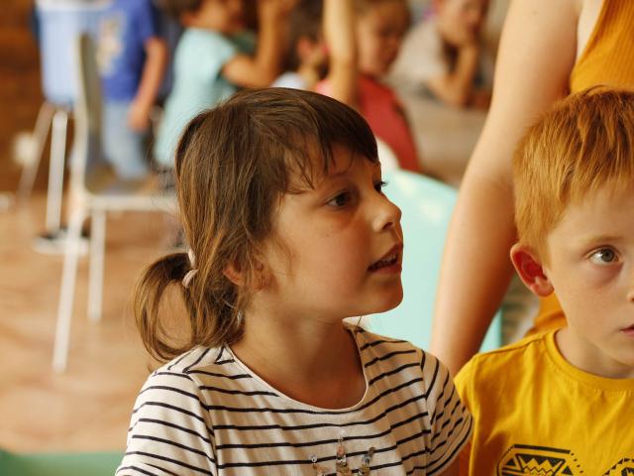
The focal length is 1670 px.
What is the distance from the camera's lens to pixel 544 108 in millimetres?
2012

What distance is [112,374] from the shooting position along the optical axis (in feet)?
18.3

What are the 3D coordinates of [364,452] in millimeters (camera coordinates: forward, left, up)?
(1582, -45, -203)

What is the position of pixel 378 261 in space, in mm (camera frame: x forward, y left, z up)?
(1556, -58, -22)

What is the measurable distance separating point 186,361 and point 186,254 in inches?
10.1

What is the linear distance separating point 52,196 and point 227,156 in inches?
286

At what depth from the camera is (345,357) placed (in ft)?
5.54

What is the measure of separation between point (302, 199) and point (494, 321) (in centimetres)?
85

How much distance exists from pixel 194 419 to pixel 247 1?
6160 mm

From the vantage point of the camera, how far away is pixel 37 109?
9.95 meters

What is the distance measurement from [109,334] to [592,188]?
15.7ft

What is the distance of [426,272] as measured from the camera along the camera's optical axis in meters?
2.56

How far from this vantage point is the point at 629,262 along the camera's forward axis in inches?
60.2

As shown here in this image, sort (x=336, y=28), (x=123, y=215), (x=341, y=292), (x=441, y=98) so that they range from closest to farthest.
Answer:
(x=341, y=292) → (x=336, y=28) → (x=441, y=98) → (x=123, y=215)

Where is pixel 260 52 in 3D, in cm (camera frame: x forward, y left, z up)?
(714, 24, 79)

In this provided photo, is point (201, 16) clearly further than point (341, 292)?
Yes

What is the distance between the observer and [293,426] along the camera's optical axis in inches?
61.1

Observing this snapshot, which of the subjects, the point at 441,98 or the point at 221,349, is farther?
the point at 441,98

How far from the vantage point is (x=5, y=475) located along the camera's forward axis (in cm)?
191

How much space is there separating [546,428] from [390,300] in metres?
0.26

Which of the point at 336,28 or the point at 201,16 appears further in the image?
the point at 201,16

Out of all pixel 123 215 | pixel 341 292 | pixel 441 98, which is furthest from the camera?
pixel 123 215

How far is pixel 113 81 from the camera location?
25.8 ft
